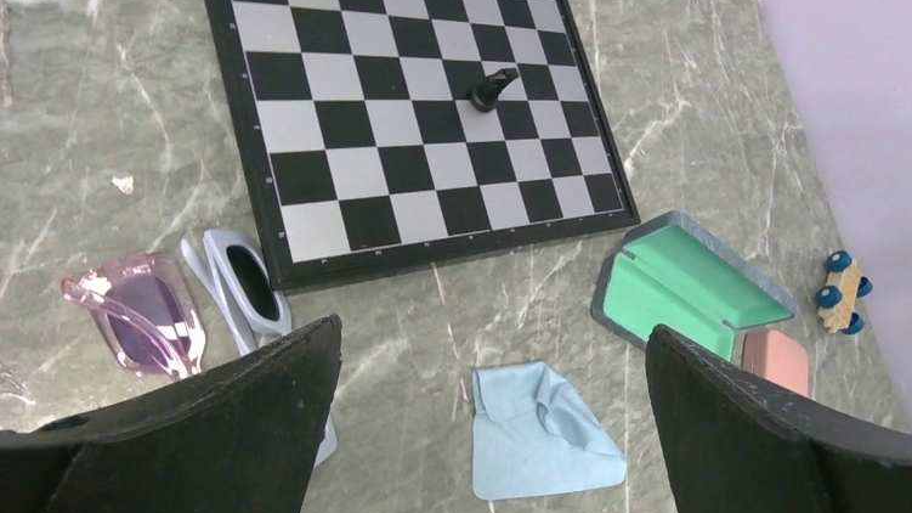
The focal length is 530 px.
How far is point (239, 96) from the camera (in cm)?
32.6
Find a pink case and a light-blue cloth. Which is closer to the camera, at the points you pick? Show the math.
Pink case: pixel (774, 356), depth ~ 51.9 cm
Light-blue cloth: pixel (545, 451), depth ~ 39.5 cm
Compare the depths: 39.5 < 51.9
Closer to the camera: light-blue cloth
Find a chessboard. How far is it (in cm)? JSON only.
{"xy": [402, 180], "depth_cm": 36.9}
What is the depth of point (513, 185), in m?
0.418
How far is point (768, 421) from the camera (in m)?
0.081
